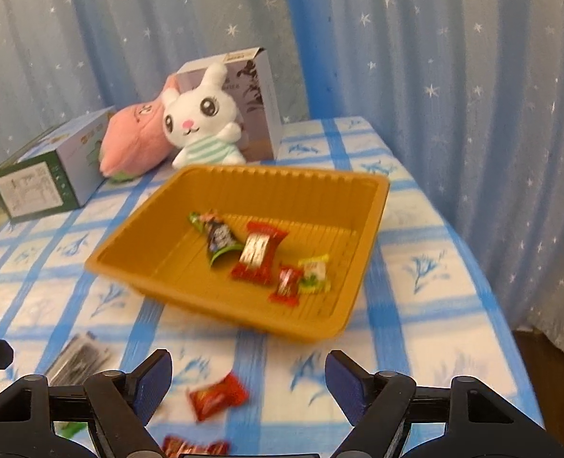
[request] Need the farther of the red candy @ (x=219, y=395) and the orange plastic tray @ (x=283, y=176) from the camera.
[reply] The orange plastic tray
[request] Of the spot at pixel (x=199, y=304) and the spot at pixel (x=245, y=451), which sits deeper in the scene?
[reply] The spot at pixel (x=199, y=304)
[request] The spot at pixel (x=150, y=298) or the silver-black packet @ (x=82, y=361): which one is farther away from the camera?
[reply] The spot at pixel (x=150, y=298)
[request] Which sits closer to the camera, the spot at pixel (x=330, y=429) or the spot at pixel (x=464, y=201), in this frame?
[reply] The spot at pixel (x=330, y=429)
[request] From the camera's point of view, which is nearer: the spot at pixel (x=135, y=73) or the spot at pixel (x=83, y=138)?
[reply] The spot at pixel (x=83, y=138)
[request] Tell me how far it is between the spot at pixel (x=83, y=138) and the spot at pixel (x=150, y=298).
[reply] 16.8 inches
